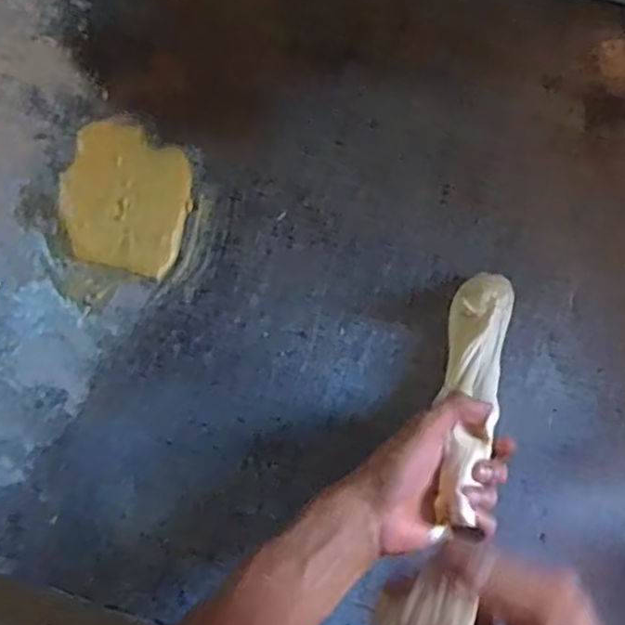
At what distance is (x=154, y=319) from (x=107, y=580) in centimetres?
19.9

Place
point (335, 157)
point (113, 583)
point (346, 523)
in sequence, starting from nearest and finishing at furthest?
point (346, 523) → point (113, 583) → point (335, 157)

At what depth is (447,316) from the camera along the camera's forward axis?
567 mm

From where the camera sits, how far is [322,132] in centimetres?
62.6

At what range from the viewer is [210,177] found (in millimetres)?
622

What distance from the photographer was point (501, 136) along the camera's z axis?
1.995 ft

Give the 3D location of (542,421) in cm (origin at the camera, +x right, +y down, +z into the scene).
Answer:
(18.0, 8.4, 54.1)

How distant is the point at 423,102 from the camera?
0.63 m

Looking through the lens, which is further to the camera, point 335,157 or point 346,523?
point 335,157

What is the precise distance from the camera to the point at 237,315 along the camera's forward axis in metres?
0.59

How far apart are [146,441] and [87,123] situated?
0.29 meters

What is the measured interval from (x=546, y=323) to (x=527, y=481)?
4.93 inches

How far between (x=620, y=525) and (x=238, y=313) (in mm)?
337

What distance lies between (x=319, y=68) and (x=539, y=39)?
0.20m

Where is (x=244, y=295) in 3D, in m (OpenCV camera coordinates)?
(-0.053, -0.014, 0.591)

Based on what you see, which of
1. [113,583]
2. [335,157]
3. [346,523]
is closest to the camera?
[346,523]

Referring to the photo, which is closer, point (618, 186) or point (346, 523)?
point (346, 523)

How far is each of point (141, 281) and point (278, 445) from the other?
0.18 m

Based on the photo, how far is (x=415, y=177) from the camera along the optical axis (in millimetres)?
605

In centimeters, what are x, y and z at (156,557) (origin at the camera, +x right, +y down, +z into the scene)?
(-11.4, 18.3, 55.2)

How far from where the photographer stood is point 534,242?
0.58 metres

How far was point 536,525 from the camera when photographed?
52.4cm
